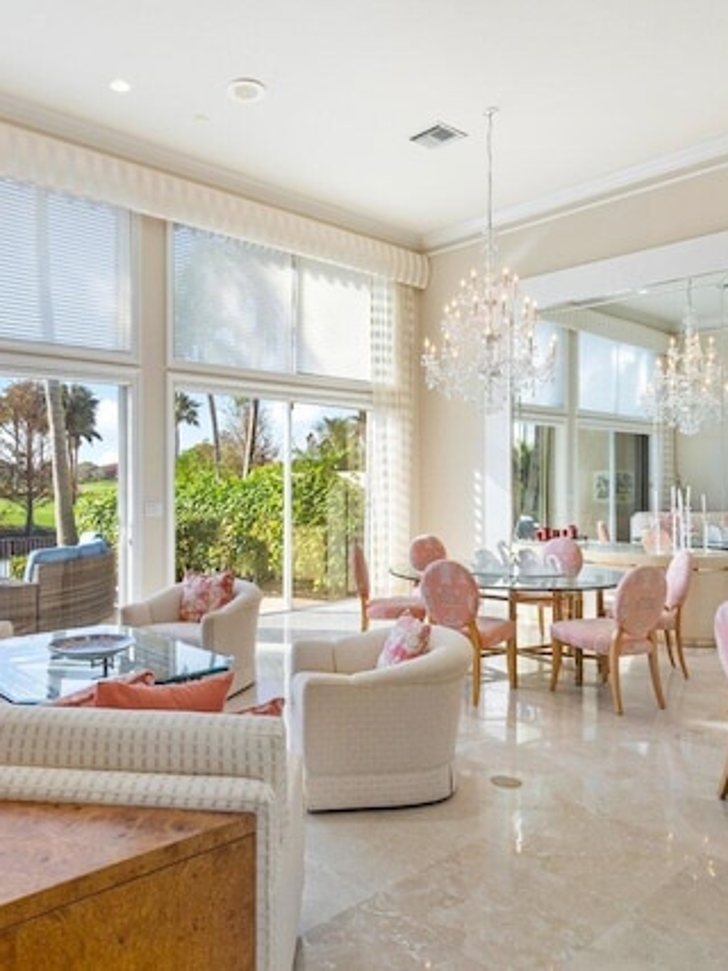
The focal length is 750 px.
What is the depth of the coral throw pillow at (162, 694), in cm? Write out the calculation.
Edges: (92, 703), (230, 692)
Physical span ≈ 37.8 cm
Span in pixels = √((230 − 92)² + (703 − 692)²) = 138 px
Depth = focal length × physical span ÷ span in pixels = 750 × 37.8 ÷ 138 = 205.4 cm
